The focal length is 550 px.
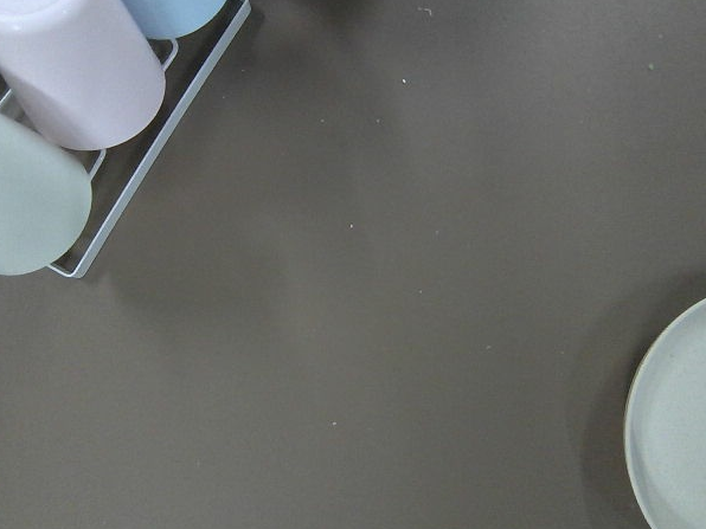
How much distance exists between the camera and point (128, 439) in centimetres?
35.8

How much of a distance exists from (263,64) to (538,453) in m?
0.332

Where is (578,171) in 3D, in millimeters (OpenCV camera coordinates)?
(163, -68, 401)

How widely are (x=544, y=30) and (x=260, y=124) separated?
0.723ft

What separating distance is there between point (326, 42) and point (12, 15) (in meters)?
0.210

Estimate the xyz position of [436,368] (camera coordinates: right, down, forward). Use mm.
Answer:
(57, 72, 380)

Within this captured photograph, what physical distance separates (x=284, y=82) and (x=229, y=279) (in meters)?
0.144

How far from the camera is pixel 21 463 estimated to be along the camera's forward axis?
0.350 m

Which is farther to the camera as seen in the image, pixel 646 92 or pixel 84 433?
pixel 646 92

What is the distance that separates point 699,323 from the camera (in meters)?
0.391

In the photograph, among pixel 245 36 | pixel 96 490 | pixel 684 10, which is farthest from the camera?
pixel 684 10

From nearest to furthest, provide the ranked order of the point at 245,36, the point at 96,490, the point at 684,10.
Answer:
the point at 96,490 → the point at 245,36 → the point at 684,10

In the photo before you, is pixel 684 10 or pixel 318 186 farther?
pixel 684 10

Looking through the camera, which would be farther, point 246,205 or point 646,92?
point 646,92

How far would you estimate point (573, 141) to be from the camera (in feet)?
1.319

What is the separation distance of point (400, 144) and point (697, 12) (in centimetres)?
25.3

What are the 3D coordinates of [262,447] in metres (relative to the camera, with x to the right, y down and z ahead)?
(-0.060, 0.122, 0.365)

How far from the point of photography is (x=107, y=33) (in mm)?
260

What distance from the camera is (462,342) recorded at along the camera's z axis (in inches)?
15.09

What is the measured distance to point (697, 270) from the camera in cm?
40.3

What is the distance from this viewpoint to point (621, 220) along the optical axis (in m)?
0.401

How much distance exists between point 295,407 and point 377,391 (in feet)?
0.184

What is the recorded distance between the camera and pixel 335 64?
390 mm
